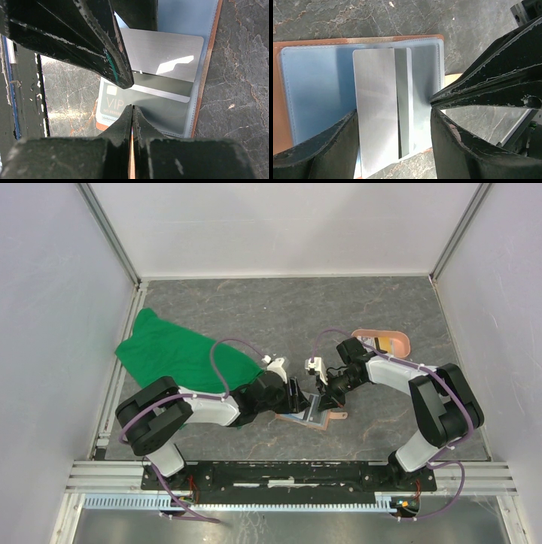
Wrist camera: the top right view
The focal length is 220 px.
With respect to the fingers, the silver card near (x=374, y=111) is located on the left.
